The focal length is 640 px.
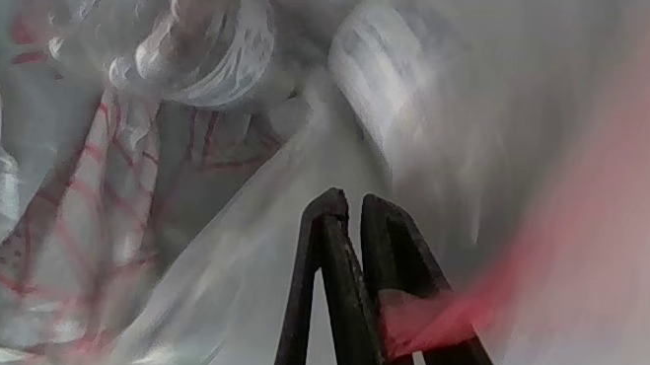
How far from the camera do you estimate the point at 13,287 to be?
202mm

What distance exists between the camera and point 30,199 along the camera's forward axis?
0.205 m

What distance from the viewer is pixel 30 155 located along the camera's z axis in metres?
0.205

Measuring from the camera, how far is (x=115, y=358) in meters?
0.189

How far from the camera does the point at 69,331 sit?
200 mm

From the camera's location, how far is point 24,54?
20.0 cm
